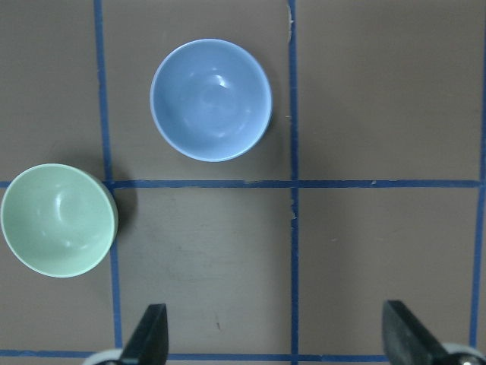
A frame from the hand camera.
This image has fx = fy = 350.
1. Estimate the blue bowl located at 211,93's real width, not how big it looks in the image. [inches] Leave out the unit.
5.3
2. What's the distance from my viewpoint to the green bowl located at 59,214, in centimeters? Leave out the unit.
45.9
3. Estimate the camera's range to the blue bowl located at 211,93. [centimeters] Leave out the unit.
43.6
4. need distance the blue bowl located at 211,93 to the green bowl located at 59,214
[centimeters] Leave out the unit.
25.3
